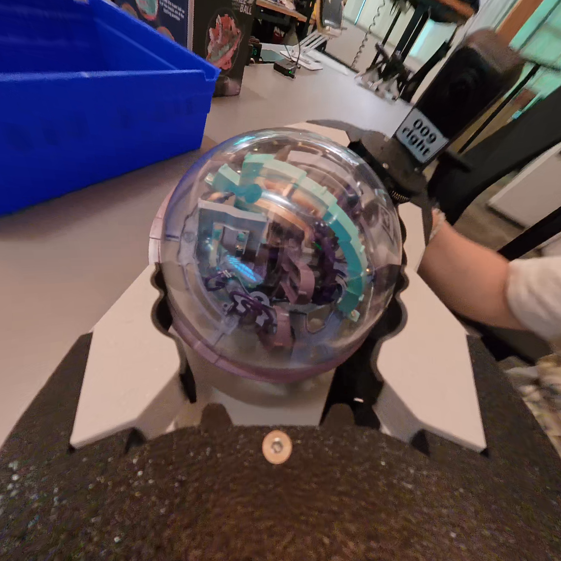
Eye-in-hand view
What distance separates the spot at [27, 372] from the camera? [cm] 14.9
How far away does the blue bin at pixel [94, 120] sit from the point where this was shot? [cm] 21.6
how far past the maze ball at pixel [277, 253] is the spot at [472, 209], depth-wise
[cm] 306.3
Tell me if the spot at [470, 290] is nearer to the camera than 60 centimeters. Yes or no? yes
Given the spot at [69, 432] and the spot at [275, 11], return the one farther from the camera. spot at [275, 11]
From where this photo was taken, how far away is the spot at [134, 282]? [cm] 10.8
